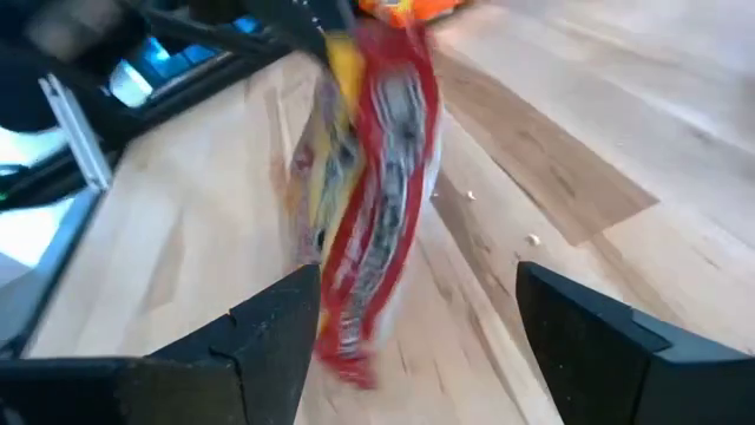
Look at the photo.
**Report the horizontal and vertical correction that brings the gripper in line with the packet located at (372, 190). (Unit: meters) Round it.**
left by 0.01; up by 0.02

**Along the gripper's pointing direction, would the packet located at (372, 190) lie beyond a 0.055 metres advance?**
No.

